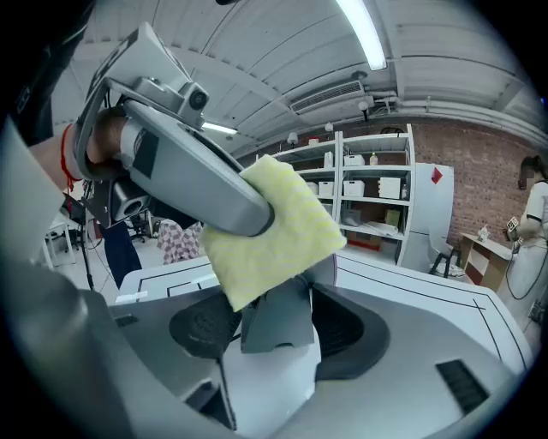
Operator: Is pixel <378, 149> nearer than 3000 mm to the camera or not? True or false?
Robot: True
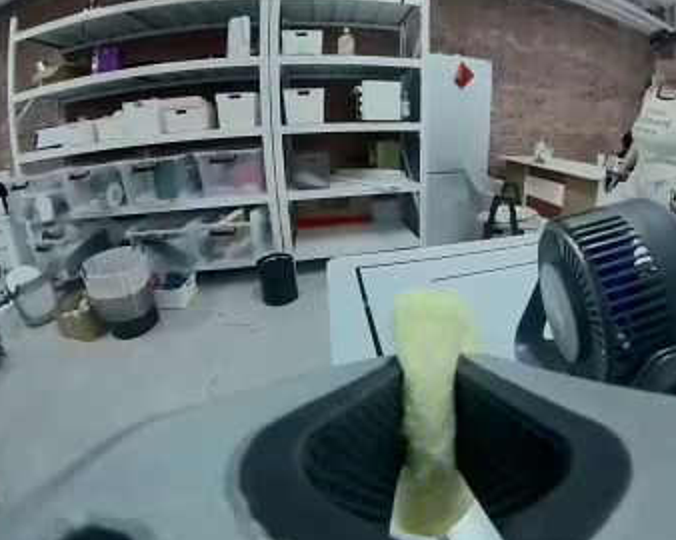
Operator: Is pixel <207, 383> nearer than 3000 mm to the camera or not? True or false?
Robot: True
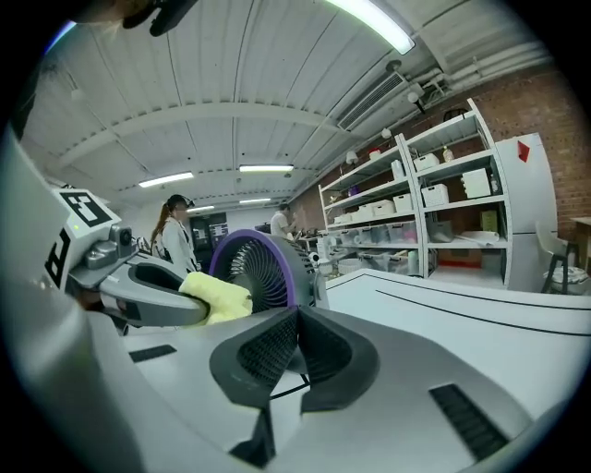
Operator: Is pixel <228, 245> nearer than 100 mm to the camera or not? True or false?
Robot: False
